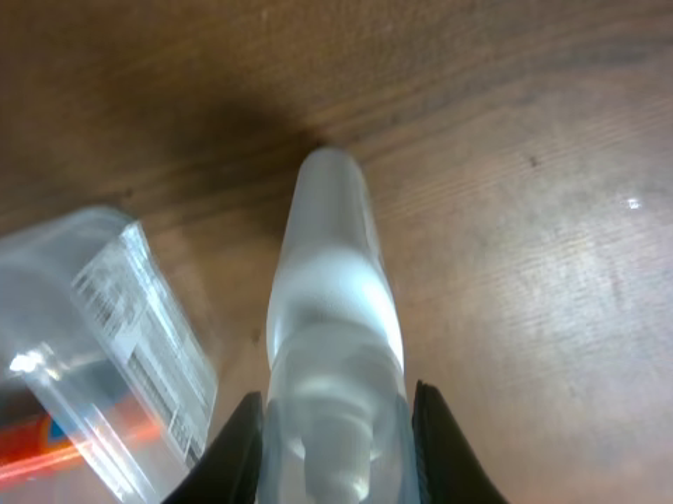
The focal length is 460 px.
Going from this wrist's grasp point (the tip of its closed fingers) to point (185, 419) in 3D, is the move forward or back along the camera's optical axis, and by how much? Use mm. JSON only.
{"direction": "forward", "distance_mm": 78}

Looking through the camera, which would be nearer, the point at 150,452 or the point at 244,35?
the point at 150,452

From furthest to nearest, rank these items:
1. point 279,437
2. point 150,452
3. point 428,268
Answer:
point 428,268 > point 150,452 > point 279,437

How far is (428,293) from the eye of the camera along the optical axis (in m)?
0.217

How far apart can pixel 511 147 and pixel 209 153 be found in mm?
125

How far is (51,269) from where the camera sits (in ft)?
0.435

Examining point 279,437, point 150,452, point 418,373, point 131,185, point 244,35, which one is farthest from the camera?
point 418,373

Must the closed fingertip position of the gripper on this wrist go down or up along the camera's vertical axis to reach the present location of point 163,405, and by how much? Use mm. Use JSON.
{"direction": "down", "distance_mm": 21}

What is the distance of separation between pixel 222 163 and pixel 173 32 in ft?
0.170

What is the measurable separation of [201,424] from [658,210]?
0.716ft

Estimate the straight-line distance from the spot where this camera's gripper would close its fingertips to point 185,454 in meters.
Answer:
0.095

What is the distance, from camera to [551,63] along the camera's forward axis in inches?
7.06

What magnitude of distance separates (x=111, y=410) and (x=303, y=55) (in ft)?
0.462

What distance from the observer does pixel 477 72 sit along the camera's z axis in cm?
17.9

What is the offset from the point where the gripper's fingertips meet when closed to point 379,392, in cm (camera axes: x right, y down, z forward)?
(1.3, -0.8, -0.7)

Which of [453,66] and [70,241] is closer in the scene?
[70,241]

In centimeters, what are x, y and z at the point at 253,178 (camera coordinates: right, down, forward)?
(-3.5, -3.1, 19.0)

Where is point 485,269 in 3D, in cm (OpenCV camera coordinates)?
(6.9, 0.8, 21.4)

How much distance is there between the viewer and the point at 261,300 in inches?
8.42

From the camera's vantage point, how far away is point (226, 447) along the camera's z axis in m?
0.067

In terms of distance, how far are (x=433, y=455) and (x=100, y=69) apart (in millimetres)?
179

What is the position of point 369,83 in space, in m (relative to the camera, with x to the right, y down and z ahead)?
(0.013, -0.066, 0.178)

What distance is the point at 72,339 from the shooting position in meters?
0.129

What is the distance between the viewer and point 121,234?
169mm

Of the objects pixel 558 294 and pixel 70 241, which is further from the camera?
pixel 558 294

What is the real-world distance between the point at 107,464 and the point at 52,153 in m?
0.127

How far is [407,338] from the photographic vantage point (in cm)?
22.7
